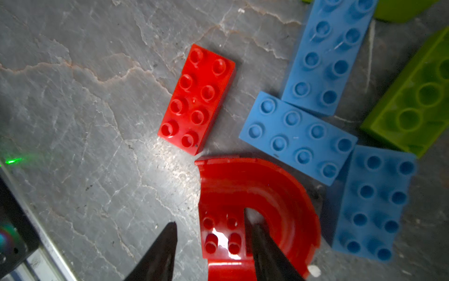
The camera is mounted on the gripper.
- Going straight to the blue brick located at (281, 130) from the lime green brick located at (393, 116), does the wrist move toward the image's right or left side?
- Left.
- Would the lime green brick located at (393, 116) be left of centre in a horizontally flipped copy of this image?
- Yes.
